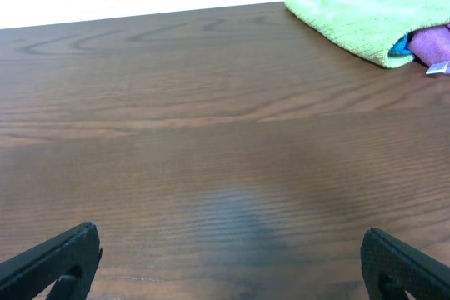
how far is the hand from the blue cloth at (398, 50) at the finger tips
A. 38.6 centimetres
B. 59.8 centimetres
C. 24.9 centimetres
A
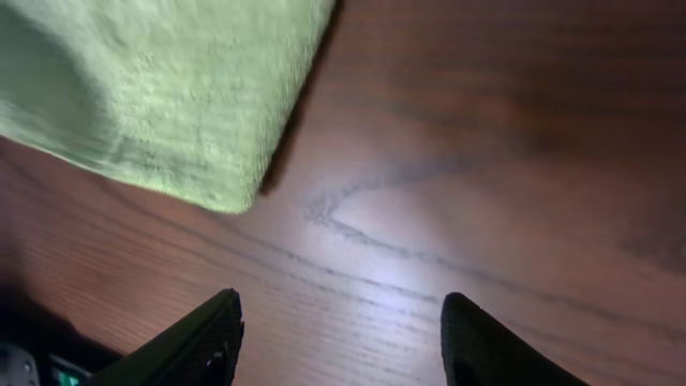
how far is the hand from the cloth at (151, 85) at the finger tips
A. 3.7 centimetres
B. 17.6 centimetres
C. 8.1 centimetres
B
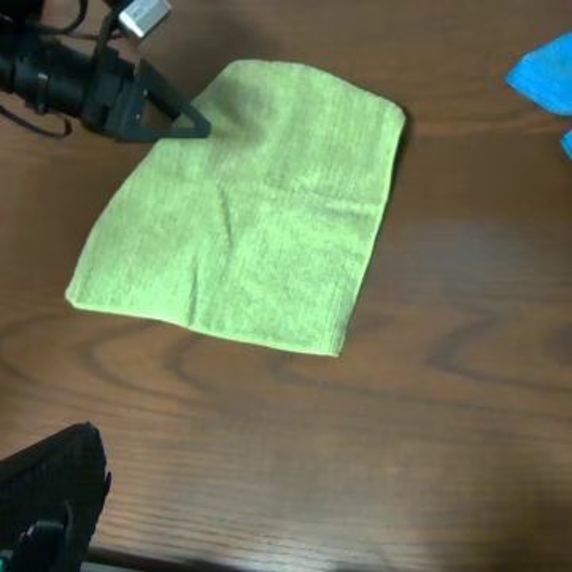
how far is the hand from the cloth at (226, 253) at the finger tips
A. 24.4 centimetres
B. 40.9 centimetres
B
